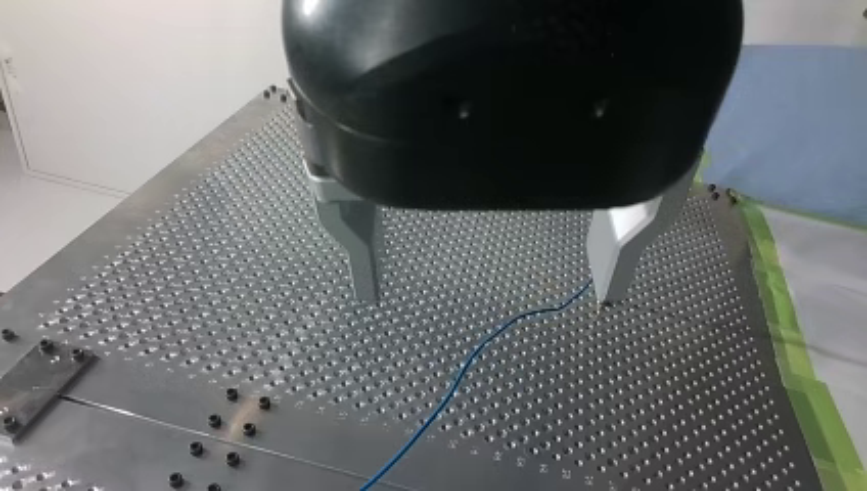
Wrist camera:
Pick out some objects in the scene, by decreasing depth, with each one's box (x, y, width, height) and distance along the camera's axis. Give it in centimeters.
1. blue cloth: [703, 45, 164, 180]; 123.8 cm
2. green tape: [740, 196, 127, 295]; 60.3 cm
3. metal bracket plate: [0, 340, 96, 104]; 51.8 cm

